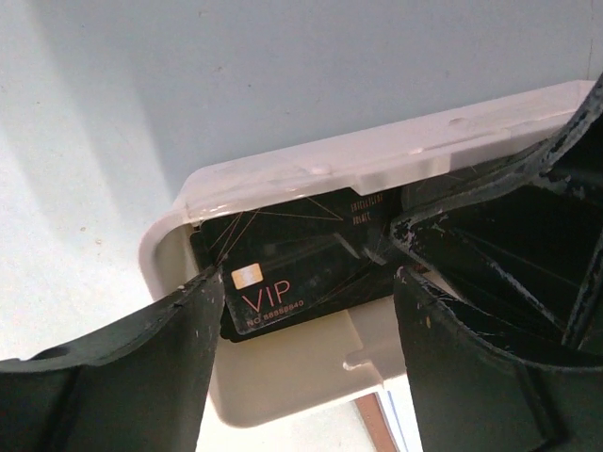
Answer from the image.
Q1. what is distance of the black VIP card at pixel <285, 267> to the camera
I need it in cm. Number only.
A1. 16.9

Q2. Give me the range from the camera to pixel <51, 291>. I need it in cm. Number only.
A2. 18.0

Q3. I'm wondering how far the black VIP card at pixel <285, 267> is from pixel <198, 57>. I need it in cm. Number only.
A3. 8.9

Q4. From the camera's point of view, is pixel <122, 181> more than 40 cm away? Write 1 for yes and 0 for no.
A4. 0

